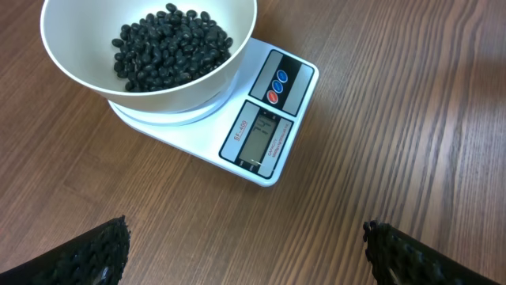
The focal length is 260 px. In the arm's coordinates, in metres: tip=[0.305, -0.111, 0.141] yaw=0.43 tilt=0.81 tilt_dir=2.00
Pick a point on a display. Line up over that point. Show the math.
Display: pixel (264, 127)
Spot straight below the gripper: (252, 236)
Offset right in the picture ≈ 0.011 m
Offset up in the picture ≈ 0.105 m
Picture right, in the arm's axes = (cos(yaw), sin(yaw)) = (cos(0.43), sin(0.43)) = (0.909, 0.417)
Picture up, in the arm's axes = (-sin(yaw), cos(yaw)) = (-0.417, 0.909)
Move = offset right × picture right + offset up × picture up = 0.011 × (0.909, 0.417) + 0.105 × (-0.417, 0.909) = (-0.034, 0.100) m
New position = tip + move = (0.305, -0.111) + (-0.034, 0.100) = (0.271, -0.011) m
Length of the move = √((-0.034)² + 0.100²) = 0.106 m
Lined up to begin with (within 0.02 m)? 0.106 ≥ 0.02, so no
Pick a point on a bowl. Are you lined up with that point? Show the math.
Bowl: pixel (81, 23)
Spot straight below the gripper: (252, 236)
Offset right in the picture ≈ -0.156 m
Offset up in the picture ≈ 0.180 m
Picture right, in the arm's axes = (cos(yaw), sin(yaw)) = (cos(0.43), sin(0.43)) = (0.909, 0.417)
Picture up, in the arm's axes = (-sin(yaw), cos(yaw)) = (-0.417, 0.909)
Move = offset right × picture right + offset up × picture up = -0.156 × (0.909, 0.417) + 0.180 × (-0.417, 0.909) = (-0.217, 0.099) m
New position = tip + move = (0.305, -0.111) + (-0.217, 0.099) = (0.088, -0.012) m
Length of the move = √((-0.217)² + 0.099²) = 0.239 m
Lined up (within 0.02 m)? 0.239 ≥ 0.02, so no
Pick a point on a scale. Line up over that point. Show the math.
Scale: pixel (238, 131)
Spot straight below the gripper: (252, 236)
Offset right in the picture ≈ -0.015 m
Offset up in the picture ≈ 0.099 m
Picture right, in the arm's axes = (cos(yaw), sin(yaw)) = (cos(0.43), sin(0.43)) = (0.909, 0.417)
Picture up, in the arm's axes = (-sin(yaw), cos(yaw)) = (-0.417, 0.909)
Move = offset right × picture right + offset up × picture up = -0.015 × (0.909, 0.417) + 0.099 × (-0.417, 0.909) = (-0.055, 0.084) m
New position = tip + move = (0.305, -0.111) + (-0.055, 0.084) = (0.250, -0.027) m
Length of the move = √((-0.055)² + 0.084²) = 0.100 m
Lined up to begin with (within 0.02 m)? 0.100 ≥ 0.02, so no
